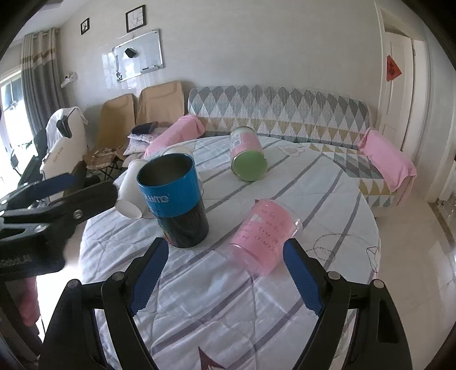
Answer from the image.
Edge to edge, the green lid spans 63 mm.
The straight-line distance between the pink paper label at (242, 141) and the green lid at (249, 165) is 49 mm.
From the lens, the pink cup is about 161 mm away.
